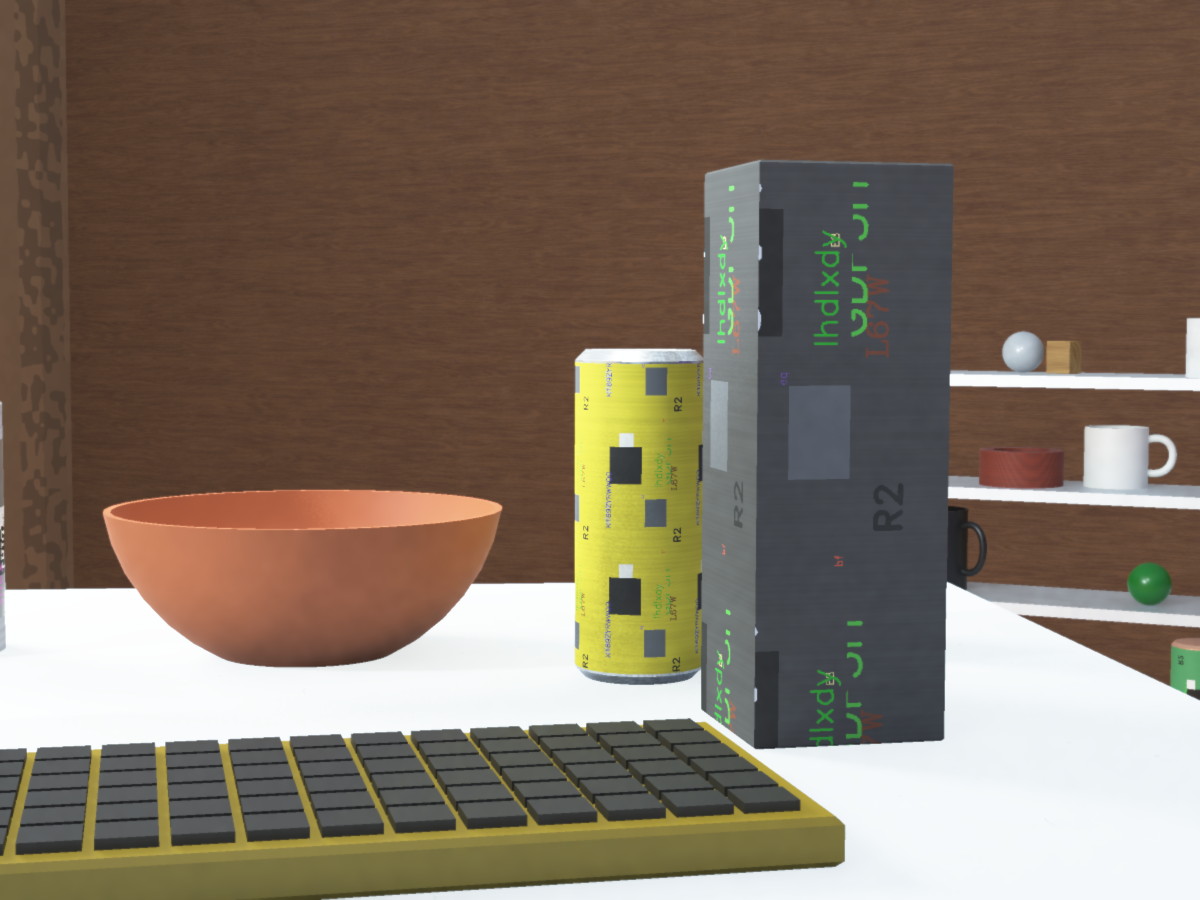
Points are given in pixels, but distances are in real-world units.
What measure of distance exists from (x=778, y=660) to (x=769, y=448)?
7.3cm

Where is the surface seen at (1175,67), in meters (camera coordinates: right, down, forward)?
(1.172, -0.779, 4.028)

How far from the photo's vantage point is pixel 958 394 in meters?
4.266

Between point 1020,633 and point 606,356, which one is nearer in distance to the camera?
point 606,356

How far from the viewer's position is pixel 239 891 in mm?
497

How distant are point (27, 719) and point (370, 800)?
0.778 ft

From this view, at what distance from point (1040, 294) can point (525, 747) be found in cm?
372.1

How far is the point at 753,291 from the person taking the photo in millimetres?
672

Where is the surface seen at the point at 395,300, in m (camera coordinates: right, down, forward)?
(-0.503, -0.368, 4.863)

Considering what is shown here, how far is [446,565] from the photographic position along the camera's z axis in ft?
2.683

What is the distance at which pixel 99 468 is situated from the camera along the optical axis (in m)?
5.296

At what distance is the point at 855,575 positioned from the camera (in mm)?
681

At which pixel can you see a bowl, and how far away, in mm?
(303, 571), 784 mm

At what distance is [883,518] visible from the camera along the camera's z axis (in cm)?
68.2

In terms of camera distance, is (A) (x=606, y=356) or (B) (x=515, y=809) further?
(A) (x=606, y=356)

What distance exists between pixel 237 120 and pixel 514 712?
14.711 feet

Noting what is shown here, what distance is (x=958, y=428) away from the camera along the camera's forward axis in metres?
4.270

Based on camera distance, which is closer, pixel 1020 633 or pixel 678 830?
pixel 678 830

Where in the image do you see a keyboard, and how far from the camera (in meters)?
[399, 813], 0.524 meters
